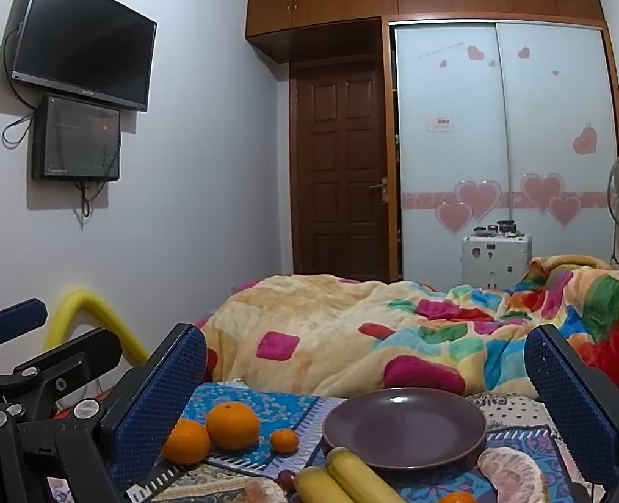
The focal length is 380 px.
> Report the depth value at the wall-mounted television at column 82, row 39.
It's about 107.5 cm away.
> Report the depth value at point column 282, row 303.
It's about 100.4 cm away.
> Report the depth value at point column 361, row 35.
It's about 239.0 cm away.
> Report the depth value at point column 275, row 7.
It's about 232.8 cm away.
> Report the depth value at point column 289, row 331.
It's about 88.6 cm away.
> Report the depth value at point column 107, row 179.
It's about 134.0 cm away.
